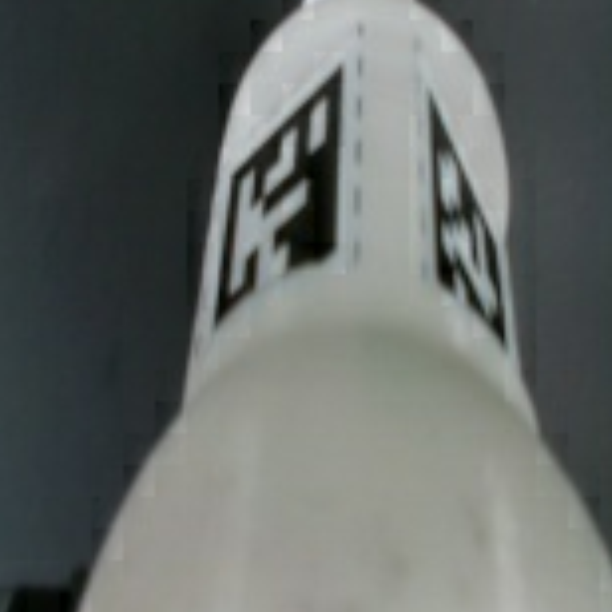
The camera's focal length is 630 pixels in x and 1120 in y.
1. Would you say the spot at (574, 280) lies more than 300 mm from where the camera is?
No
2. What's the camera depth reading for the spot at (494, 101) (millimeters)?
About 167 mm
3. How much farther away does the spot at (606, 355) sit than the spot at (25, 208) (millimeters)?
About 25 mm
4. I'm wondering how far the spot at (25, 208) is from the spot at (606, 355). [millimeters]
About 154 mm
